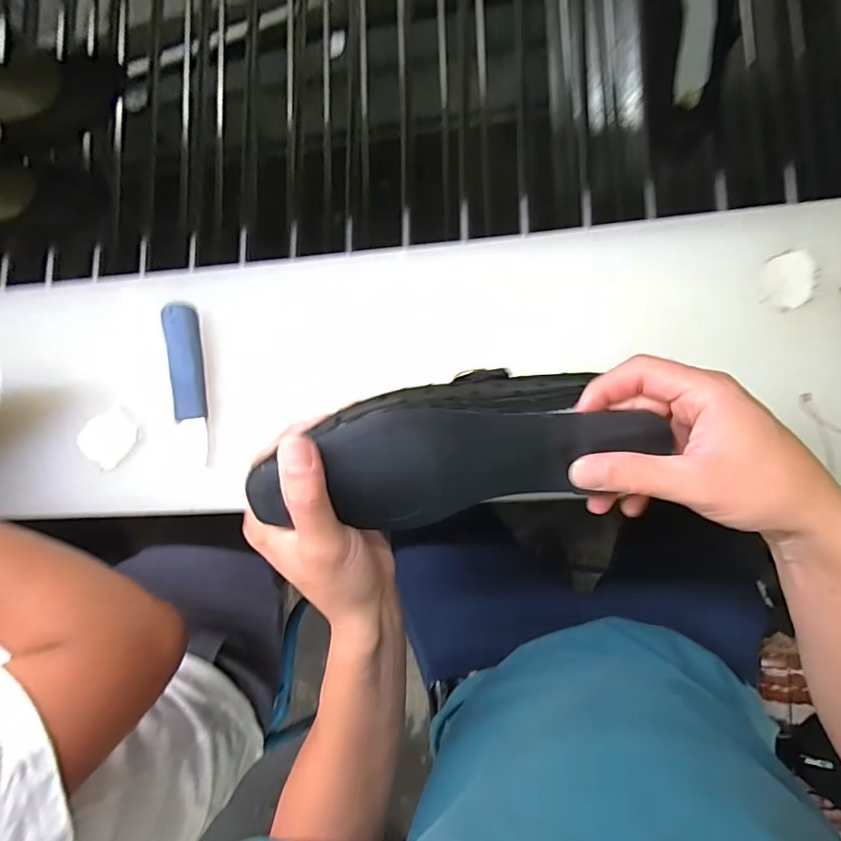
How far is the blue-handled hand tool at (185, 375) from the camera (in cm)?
45.3
